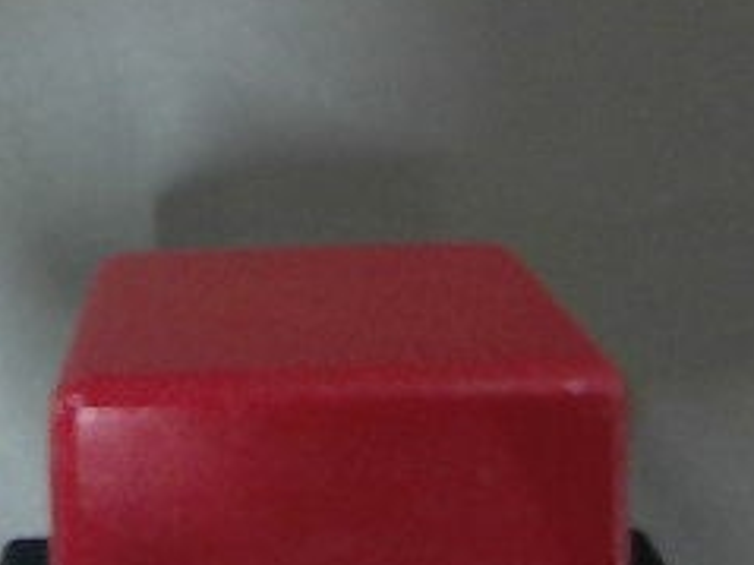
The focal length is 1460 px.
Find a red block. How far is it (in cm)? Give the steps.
Pixel: (342, 462)
Edge pixels: (55, 542), (626, 542)
Span in pixels = 626 - 55 = 571 px
Physical span ≈ 4.9 cm
Depth = focal length × physical span / span in pixels = 1460 × 4.9 / 571 = 12.5 cm
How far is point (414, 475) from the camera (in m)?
0.124
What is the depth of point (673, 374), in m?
0.190
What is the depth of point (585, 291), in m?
0.190
